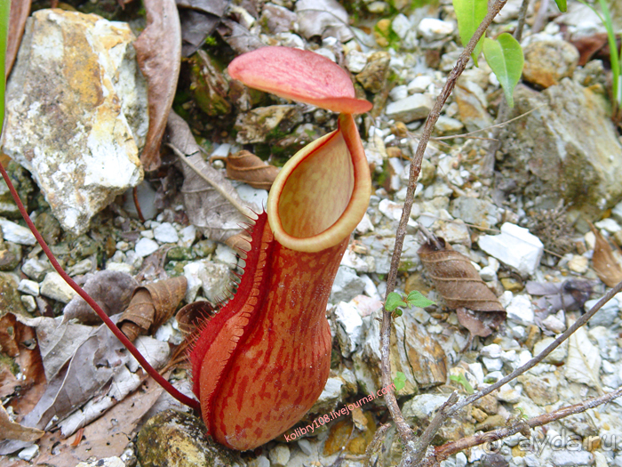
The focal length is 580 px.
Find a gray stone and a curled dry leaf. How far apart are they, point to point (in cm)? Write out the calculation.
Gray stone: pixel (76, 111), depth ≈ 18.5 cm
Curled dry leaf: pixel (204, 193), depth ≈ 20.3 cm
Gap in the image plane ≈ 4.5 cm
Depth gap = 20.3 - 18.5 = 1.8 cm
Total distance = sqrt(gap in the image plane^2 + depth gap^2) = sqrt(4.5^2 + 1.8^2) = 4.8 cm
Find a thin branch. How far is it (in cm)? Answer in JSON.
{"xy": [488, 127], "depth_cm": 18.1}
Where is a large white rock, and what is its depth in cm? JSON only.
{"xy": [514, 247], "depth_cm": 20.4}
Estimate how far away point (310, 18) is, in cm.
24.5
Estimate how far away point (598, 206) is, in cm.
21.4
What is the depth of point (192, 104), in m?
0.21
